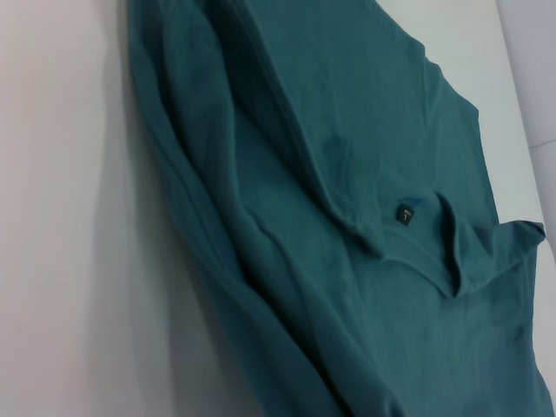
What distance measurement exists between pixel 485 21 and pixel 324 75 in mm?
701

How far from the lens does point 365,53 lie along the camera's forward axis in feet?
1.451

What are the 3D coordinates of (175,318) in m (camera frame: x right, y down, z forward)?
(-0.038, 0.042, 0.208)

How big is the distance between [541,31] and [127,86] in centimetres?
101.5

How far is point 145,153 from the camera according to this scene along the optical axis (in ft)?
0.717

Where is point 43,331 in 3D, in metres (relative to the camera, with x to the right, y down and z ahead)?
(-0.071, 0.037, 0.167)

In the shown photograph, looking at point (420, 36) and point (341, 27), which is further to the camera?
point (420, 36)

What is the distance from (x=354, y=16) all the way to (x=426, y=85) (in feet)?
0.430

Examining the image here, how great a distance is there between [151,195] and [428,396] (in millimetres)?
242

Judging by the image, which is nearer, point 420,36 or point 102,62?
point 102,62

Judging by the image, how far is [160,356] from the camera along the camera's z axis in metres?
0.199

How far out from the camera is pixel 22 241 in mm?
168

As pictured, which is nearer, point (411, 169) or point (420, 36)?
point (411, 169)

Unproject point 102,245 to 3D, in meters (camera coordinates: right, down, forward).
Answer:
(-0.061, 0.012, 0.191)

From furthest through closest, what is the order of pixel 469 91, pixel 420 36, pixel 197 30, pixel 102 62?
pixel 469 91 → pixel 420 36 → pixel 197 30 → pixel 102 62

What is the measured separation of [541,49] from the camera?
100.2 cm

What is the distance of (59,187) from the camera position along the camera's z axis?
7.20 inches

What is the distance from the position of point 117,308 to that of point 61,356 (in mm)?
26

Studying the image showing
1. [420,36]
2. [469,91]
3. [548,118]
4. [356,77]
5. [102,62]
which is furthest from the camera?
[548,118]

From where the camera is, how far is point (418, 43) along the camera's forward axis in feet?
1.779

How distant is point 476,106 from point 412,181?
34.1 cm

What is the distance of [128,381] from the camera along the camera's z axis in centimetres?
18.6

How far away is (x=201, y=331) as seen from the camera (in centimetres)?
21.7
